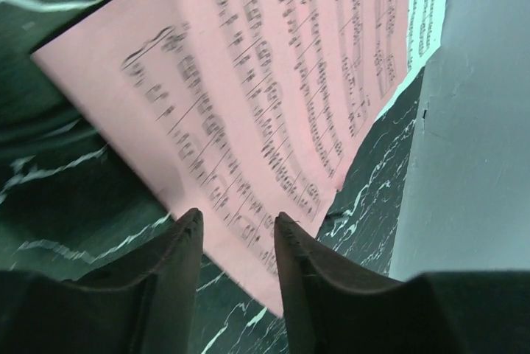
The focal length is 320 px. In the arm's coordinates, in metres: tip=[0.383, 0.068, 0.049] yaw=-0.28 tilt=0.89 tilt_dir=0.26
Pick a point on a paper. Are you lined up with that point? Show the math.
Paper: at (231, 91)
Spot straight below the gripper: (190, 193)
Error right in the picture ~ 0.031 m
Error up in the picture ~ 0.049 m
Picture right, in the arm's axes = (cos(yaw), sin(yaw)) = (cos(-0.28), sin(-0.28)) = (0.961, -0.276)
Picture up, in the arm's axes = (-sin(yaw), cos(yaw)) = (0.276, 0.961)
Move = error right * picture right + error up * picture up = 0.031 * (0.961, -0.276) + 0.049 * (0.276, 0.961) = (0.043, 0.039) m
New position = tip + move = (0.383, 0.068) + (0.043, 0.039) = (0.426, 0.107) m
Length of the move = sqrt(0.043**2 + 0.039**2) = 0.058 m
Lined up (within 0.02 m)? 0.058 >= 0.02, so no
